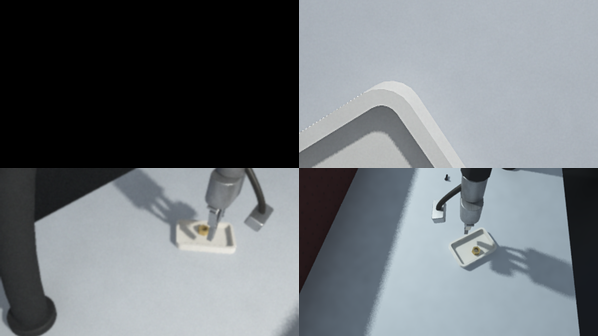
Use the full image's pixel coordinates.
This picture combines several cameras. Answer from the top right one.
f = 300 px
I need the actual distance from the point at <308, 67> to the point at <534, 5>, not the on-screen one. 108 millimeters.
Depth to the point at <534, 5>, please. 134 millimeters.
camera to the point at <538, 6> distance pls 133 millimeters.
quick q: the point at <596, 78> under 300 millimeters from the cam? Yes.
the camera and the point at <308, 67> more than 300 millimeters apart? No.
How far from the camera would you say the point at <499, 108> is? 144 millimeters.
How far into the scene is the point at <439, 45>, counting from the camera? 141 millimeters.
